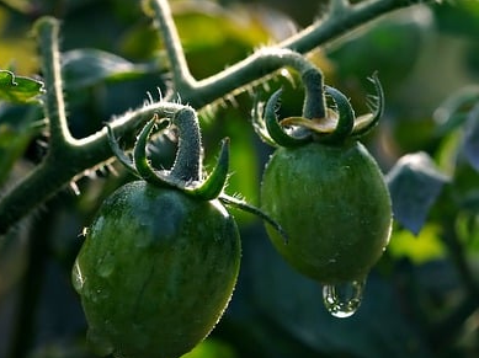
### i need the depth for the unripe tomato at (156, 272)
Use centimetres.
The unripe tomato at (156, 272) sits about 36.7 cm away.

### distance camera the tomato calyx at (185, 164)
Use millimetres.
Looks like 377 mm.

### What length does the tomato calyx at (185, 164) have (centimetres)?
close to 4.3 cm

